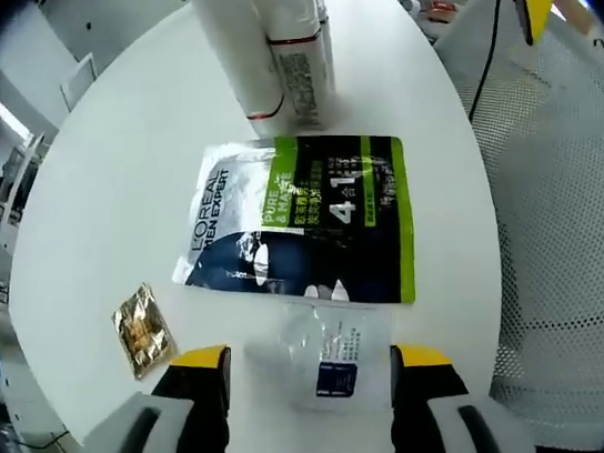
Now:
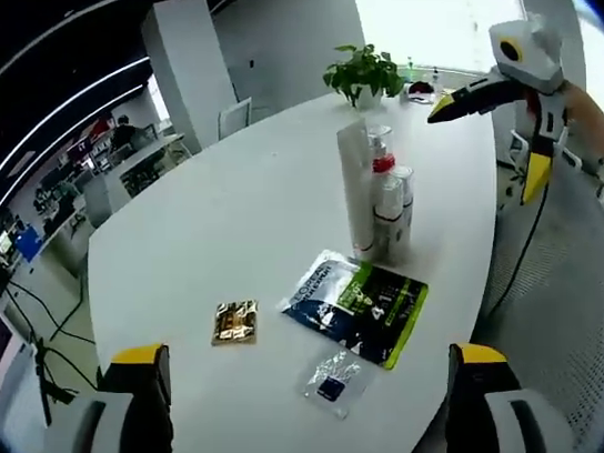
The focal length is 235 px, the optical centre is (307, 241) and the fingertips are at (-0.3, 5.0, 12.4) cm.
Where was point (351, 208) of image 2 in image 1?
[225, 53]
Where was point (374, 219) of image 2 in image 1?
[273, 51]
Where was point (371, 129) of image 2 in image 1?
out of view
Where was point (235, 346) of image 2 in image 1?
[161, 374]
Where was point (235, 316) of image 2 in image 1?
[135, 323]
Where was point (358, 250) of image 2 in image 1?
[259, 121]
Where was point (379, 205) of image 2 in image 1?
[273, 27]
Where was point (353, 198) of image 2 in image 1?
[225, 33]
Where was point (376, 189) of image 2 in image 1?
[262, 3]
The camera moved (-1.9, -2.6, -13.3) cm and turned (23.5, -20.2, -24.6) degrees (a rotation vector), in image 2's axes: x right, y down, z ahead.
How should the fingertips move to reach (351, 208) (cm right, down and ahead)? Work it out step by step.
Same point in image 1: (225, 53)
Lens distortion: too large to triangulate
Estimated depth ≈ 25.4 cm
Right of the camera = (x - centre x) * depth / focal length = (351 - 307) * 25.4 / 235 = 4.8 cm
Down from the camera = (y - centre y) * depth / focal length = (208 - 241) * 25.4 / 235 = -3.6 cm
Offset = (right, down, depth) - fingertips = (4.8, -3.6, 25.4) - (-0.3, 5.0, 12.4) = (5.1, -8.6, 13.0) cm
Between the fingers? no
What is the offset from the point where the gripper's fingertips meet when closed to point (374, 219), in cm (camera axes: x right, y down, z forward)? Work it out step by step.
Same point in image 1: (273, 51)
Lens distortion: too large to triangulate
Estimated depth ≈ 26.4 cm
Right of the camera ≈ 7.8 cm
Down from the camera ≈ -2.5 cm
Offset = (right, down, depth) - fingertips = (7.8, -2.5, 26.4) - (-0.3, 5.0, 12.4) = (8.1, -7.5, 14.0) cm
Between the fingers? no
